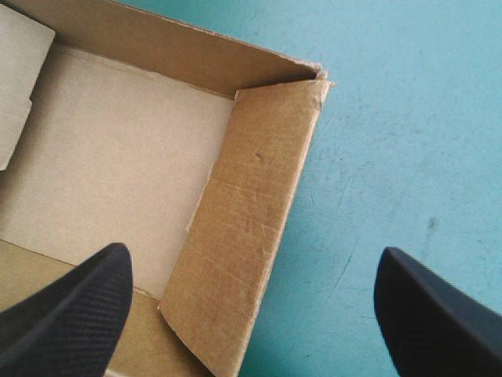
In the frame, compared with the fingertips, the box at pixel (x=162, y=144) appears higher.
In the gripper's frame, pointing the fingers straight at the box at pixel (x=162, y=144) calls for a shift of 7.7 centimeters left and 2.4 centimeters down.
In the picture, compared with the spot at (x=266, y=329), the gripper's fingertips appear higher.
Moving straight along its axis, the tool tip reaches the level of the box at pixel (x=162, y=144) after 21.4 centimeters.
